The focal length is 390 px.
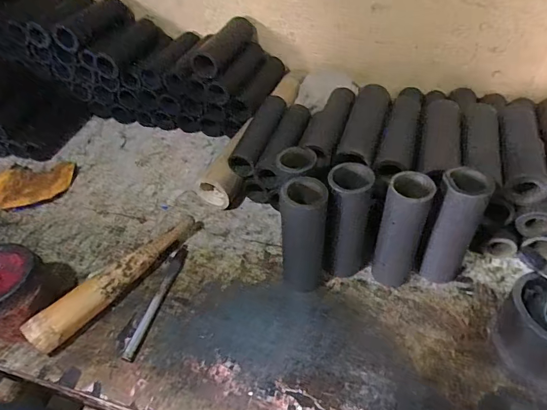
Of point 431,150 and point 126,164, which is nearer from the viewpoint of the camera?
point 431,150

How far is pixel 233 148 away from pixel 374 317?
360mm

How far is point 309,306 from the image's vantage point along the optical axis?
0.56m

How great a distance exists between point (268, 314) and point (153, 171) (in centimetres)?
40.9

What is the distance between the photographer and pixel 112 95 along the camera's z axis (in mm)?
926

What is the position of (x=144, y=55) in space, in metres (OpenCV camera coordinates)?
(-0.276, -0.319, 0.839)

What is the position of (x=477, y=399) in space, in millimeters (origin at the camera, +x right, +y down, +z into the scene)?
(240, 229, 462)

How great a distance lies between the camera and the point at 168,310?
561 millimetres

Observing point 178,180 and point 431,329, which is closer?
point 431,329

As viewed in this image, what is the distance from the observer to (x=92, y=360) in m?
0.52

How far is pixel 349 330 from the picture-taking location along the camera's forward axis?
20.94 inches

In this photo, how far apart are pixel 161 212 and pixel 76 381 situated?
301 millimetres

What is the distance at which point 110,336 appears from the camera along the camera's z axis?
53.7cm

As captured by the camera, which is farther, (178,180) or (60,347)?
(178,180)

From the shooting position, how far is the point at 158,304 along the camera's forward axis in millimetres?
566

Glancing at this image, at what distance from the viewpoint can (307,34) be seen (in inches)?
33.30

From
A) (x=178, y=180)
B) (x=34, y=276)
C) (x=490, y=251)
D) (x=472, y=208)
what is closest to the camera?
(x=472, y=208)

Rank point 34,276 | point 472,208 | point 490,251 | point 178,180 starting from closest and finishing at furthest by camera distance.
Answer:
point 472,208 → point 34,276 → point 490,251 → point 178,180

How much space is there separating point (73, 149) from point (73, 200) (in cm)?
15.5

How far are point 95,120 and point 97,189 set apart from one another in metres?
0.23

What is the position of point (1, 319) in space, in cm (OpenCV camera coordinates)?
(-34.8, 14.7, 50.3)

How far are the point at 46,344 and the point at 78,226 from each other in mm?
246

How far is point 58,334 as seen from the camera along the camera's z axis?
1.675ft
